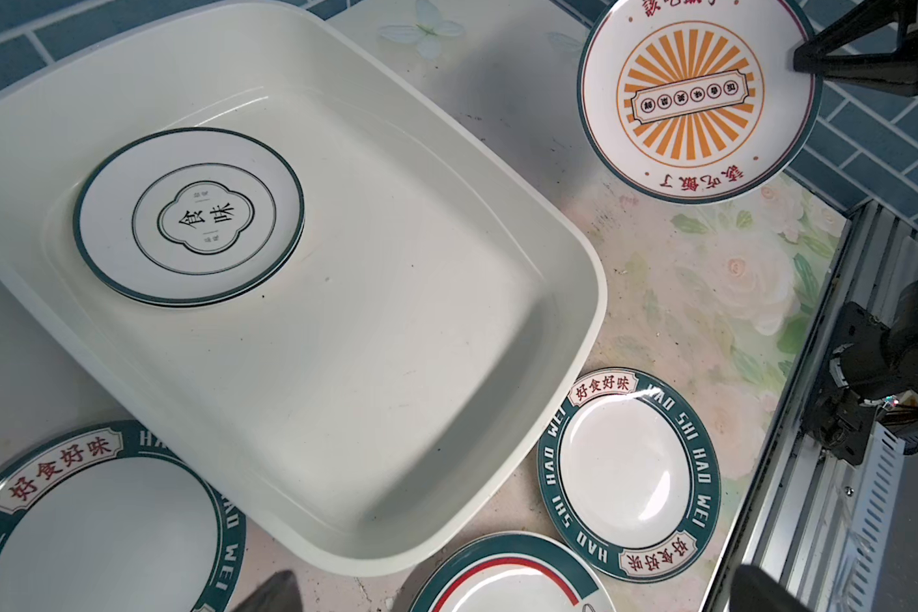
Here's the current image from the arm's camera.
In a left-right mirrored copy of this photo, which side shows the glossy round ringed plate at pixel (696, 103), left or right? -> left
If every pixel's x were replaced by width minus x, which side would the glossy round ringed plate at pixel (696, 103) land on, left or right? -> left
